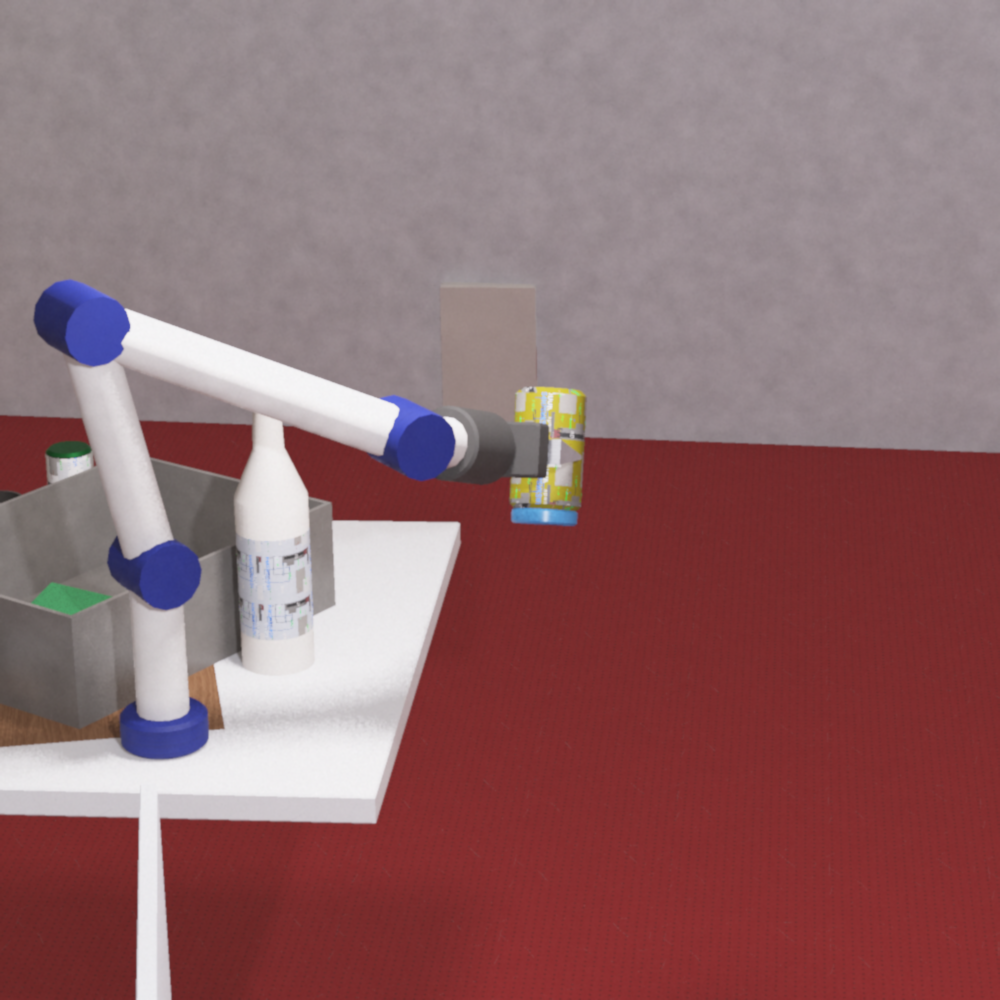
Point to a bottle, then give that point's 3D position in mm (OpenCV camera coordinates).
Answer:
[273, 558], at (-232, 60, 3091)

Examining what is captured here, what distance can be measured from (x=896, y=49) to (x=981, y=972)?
2.390 meters

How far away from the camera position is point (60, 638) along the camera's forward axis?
9.827ft

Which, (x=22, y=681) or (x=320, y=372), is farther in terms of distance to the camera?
(x=320, y=372)

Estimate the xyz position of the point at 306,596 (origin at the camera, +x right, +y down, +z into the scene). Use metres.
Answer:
(-0.201, 0.100, 3.127)

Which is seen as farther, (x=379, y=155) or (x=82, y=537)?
(x=379, y=155)

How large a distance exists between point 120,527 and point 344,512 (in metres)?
3.120

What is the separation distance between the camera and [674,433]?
6.366 meters

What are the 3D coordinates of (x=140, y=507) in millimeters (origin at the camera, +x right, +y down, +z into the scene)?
(-341, 7, 2863)

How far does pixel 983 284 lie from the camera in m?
6.141

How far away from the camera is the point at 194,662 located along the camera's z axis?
314.1cm

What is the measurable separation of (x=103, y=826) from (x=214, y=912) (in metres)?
0.353

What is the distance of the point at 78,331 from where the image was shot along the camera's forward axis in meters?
2.763

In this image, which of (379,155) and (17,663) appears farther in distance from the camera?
(379,155)

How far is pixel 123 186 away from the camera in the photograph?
6.393 meters

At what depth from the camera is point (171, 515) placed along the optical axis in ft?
11.243

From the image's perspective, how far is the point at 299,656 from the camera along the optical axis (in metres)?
3.138

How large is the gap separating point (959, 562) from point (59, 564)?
266.6 centimetres
